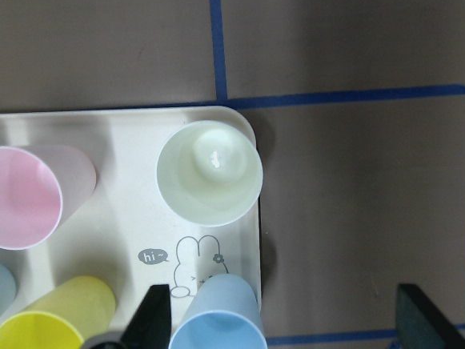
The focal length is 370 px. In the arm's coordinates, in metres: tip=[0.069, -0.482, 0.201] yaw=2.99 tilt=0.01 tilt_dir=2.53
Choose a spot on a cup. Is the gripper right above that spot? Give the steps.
Cup: at (42, 198)
Where the gripper would land: (271, 194)
Gap right in the picture ≈ -0.203 m
Gap up in the picture ≈ 0.006 m
Picture right, in the arm's axes = (cos(yaw), sin(yaw)) = (cos(2.99), sin(2.99)) = (-0.989, 0.151)
Picture up, in the arm's axes = (-sin(yaw), cos(yaw)) = (-0.151, -0.989)
Move = gap right * picture right + gap up * picture up = -0.203 * (-0.989, 0.151) + 0.006 * (-0.151, -0.989) = (0.200, -0.037) m
Target = tip + move = (0.069, -0.482) + (0.200, -0.037) = (0.269, -0.519) m
Distance to move = sqrt(0.200^2 + (-0.037)^2) = 0.203 m
Lined up (within 0.02 m)? 0.203 >= 0.02, so no
